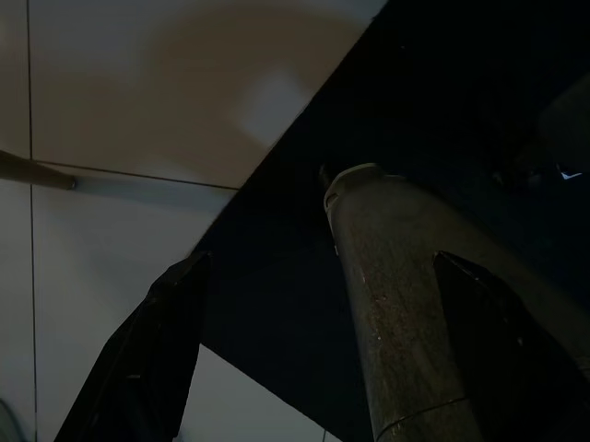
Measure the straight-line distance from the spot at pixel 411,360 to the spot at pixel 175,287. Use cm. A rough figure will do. Around 7 cm.
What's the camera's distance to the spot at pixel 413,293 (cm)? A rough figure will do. Around 12 cm.
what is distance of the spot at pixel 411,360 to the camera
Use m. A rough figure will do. Around 0.10 m.
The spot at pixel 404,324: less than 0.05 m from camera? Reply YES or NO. NO.
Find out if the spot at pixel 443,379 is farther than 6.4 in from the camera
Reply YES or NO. NO.
